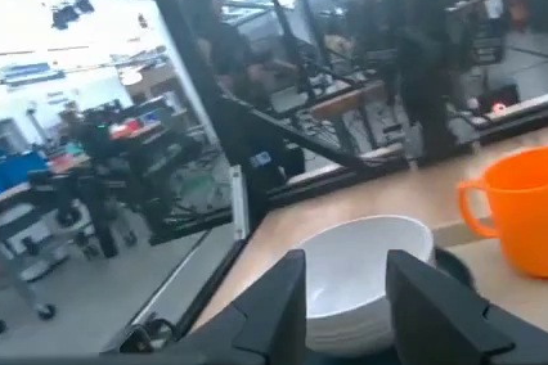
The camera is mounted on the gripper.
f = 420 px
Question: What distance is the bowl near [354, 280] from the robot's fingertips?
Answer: Roughly 11.7 in

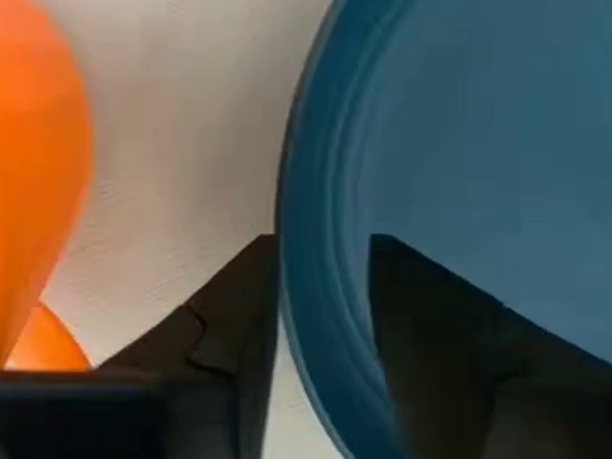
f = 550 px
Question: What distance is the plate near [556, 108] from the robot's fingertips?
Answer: Roughly 2.8 in

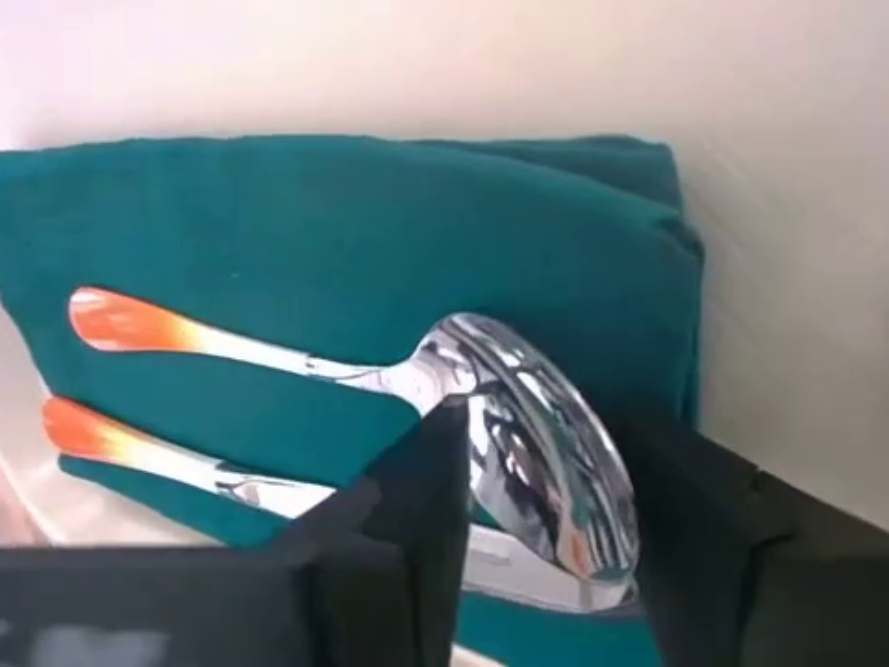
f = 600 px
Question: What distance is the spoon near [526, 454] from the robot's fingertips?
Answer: Roughly 0.4 in

